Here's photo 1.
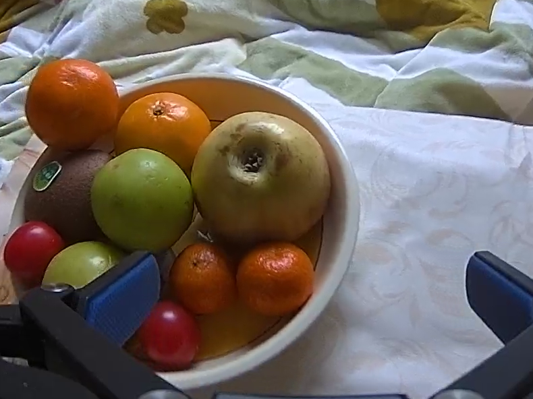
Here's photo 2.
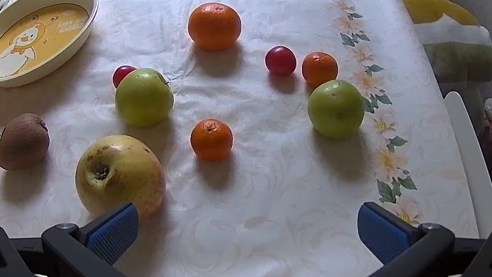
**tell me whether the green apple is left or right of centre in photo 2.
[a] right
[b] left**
b

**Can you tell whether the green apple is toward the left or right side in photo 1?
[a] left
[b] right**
a

